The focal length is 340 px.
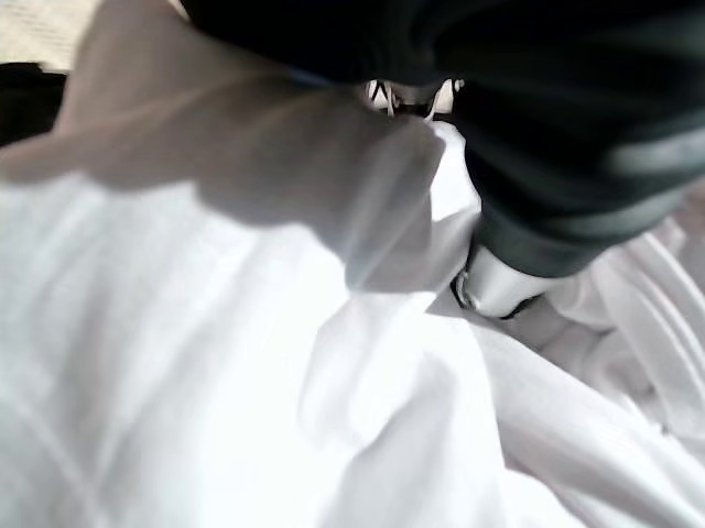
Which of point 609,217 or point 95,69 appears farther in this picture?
point 95,69

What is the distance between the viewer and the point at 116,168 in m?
0.096

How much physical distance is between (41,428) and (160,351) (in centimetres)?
3.3

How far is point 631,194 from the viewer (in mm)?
56

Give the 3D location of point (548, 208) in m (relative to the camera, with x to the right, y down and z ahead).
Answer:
(0.036, -0.015, 0.066)

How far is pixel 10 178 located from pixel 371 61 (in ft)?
0.338

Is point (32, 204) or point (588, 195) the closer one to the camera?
point (588, 195)

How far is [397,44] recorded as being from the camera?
2.62 inches

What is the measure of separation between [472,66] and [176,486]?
10.2cm

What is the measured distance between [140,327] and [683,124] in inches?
4.38

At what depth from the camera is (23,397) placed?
0.276 feet

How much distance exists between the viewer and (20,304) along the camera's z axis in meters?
0.089

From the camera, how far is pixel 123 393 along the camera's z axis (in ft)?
0.270

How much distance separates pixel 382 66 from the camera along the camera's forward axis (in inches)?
2.90

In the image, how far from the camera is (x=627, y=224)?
0.064m

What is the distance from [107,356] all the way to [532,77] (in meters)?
0.106

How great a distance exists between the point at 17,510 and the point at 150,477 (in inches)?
1.32

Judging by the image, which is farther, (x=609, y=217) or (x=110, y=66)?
(x=110, y=66)

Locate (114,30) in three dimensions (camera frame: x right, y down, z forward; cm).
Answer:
(-7.8, -8.1, 10.8)

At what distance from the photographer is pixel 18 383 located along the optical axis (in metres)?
0.085

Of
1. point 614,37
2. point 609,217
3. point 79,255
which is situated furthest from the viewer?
point 79,255

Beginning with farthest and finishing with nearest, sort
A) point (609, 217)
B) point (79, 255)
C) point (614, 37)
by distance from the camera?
point (79, 255)
point (609, 217)
point (614, 37)

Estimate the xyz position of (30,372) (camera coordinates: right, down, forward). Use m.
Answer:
(-0.083, 0.022, 0.086)
